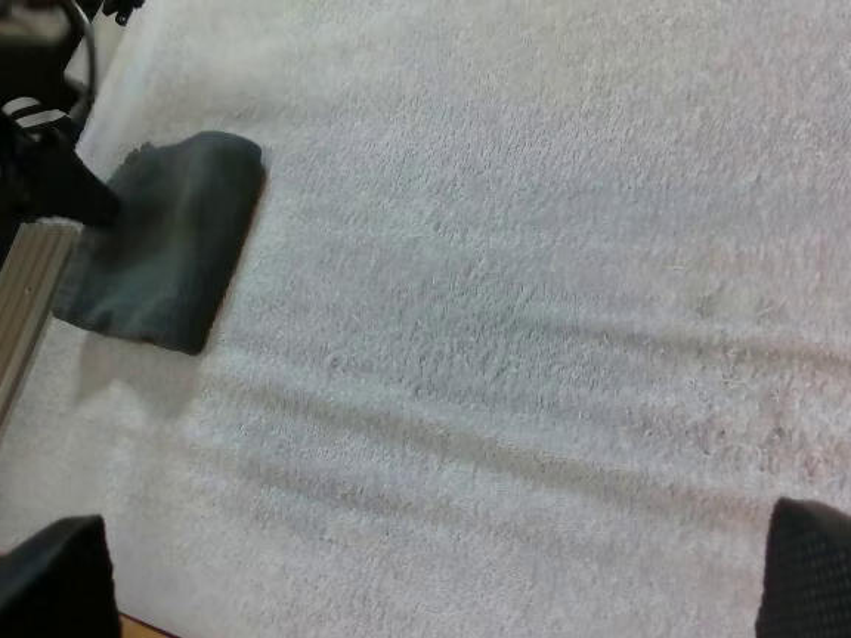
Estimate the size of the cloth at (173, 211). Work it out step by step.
Physical size ≈ 14.4 cm
Endpoints: (122, 337), (205, 133)
Size in the image = √((205 − 122)² + (337 − 133)²) = 220 px
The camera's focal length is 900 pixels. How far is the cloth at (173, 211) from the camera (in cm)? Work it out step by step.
Depth = focal length × physical size / size in the image = 900 × 14.4 / 220 = 58.9 cm
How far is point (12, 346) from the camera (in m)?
0.708
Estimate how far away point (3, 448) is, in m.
0.673
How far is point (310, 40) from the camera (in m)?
0.618
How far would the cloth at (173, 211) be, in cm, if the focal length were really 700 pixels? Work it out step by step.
Depth = focal length × physical size / size in the image = 700 × 14.4 / 220 = 45.8 cm
